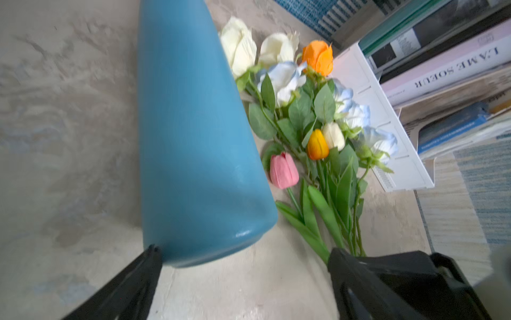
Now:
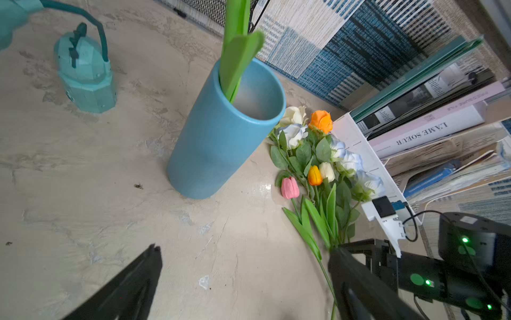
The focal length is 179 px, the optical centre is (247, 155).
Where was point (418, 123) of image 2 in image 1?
[459, 52]
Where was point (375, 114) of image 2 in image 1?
[392, 43]
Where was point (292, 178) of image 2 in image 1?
[287, 156]
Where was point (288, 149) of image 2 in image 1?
[276, 107]
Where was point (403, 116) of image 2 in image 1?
[434, 44]
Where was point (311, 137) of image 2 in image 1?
[306, 85]
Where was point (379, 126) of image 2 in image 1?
[394, 61]
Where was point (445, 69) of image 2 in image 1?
out of view
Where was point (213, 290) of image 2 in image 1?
out of view
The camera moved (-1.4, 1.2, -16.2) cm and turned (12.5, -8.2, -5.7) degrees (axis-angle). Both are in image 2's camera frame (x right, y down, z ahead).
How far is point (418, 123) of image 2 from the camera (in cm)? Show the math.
Same point in image 1: (459, 52)
Lens distortion: small, but non-square pixels can throw off triangulation
Depth ≈ 41.9 cm
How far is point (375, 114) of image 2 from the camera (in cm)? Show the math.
Same point in image 1: (392, 43)
Lens distortion: small, but non-square pixels can throw off triangulation
Depth ≈ 48.9 cm
